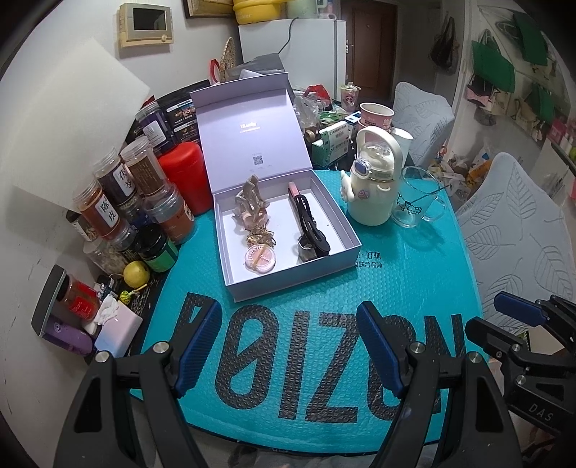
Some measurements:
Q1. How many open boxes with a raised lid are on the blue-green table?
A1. There is one open box with a raised lid.

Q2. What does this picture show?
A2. A robot's or hand-held gripper's dark jaws reach over a blue-green table with an open white box of small items, a kettle and a cluster of jars.

Q3. Estimate the camera's range to pixel (x=171, y=316).
A3. roughly 34.3 centimetres

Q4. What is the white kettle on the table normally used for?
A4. Boiling water

Q5. Compare the round pink compact at (x=260, y=256) with the loop handle at (x=397, y=153): which one is closer to the camera?
A5. the loop handle

